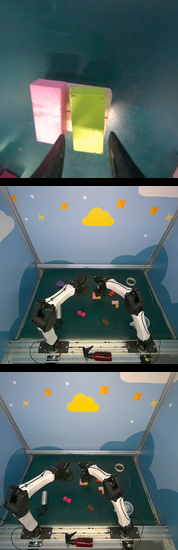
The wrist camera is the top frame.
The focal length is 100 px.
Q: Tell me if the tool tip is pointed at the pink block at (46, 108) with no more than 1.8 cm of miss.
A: no
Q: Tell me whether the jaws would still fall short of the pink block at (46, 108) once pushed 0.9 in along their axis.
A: no
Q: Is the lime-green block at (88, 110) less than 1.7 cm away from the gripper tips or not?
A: no
